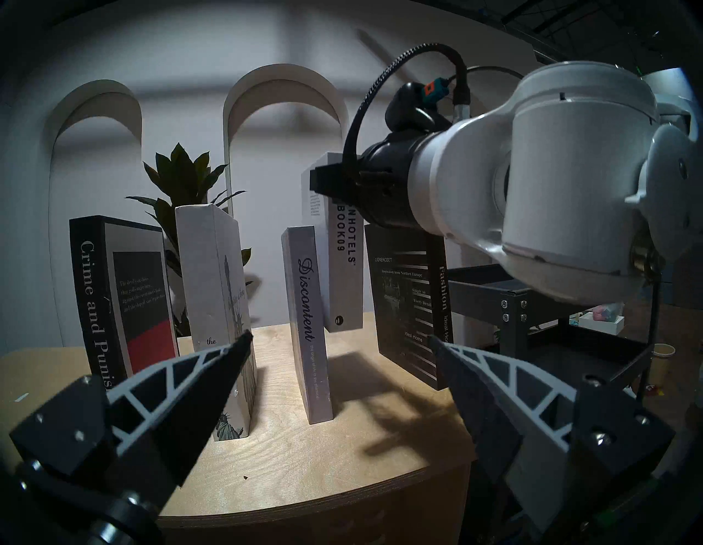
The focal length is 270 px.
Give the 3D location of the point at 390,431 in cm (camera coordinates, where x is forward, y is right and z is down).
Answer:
(29.2, 5.2, 18.4)

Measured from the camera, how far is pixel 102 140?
1.434m

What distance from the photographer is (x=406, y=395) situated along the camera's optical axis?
365mm

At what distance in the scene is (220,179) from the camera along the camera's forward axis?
149.8 cm

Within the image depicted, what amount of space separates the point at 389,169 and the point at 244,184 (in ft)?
5.766

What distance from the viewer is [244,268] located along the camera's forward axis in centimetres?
175.5

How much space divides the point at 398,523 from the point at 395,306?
28.9cm

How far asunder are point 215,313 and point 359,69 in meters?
2.034

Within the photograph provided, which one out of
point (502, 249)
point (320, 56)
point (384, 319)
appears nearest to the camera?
point (502, 249)

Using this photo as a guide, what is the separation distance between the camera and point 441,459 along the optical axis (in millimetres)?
239

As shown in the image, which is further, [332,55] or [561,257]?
[332,55]

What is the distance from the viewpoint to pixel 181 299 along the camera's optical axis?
57.90 inches

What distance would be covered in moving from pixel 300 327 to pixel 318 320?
0.022 m

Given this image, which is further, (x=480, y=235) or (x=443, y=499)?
(x=443, y=499)

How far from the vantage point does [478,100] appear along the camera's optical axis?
1.995 meters

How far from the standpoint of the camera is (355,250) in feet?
1.073

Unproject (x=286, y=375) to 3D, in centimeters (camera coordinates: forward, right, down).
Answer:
(45.8, -10.1, 18.3)

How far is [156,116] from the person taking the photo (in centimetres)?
137.5

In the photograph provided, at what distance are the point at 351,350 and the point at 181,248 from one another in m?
0.381

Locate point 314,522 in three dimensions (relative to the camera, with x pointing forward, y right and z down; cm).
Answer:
(21.6, -2.8, 23.9)

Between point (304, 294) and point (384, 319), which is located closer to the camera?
point (304, 294)

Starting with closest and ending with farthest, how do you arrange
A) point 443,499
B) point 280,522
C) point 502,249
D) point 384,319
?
1. point 502,249
2. point 280,522
3. point 443,499
4. point 384,319

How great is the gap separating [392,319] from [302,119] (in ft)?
5.921
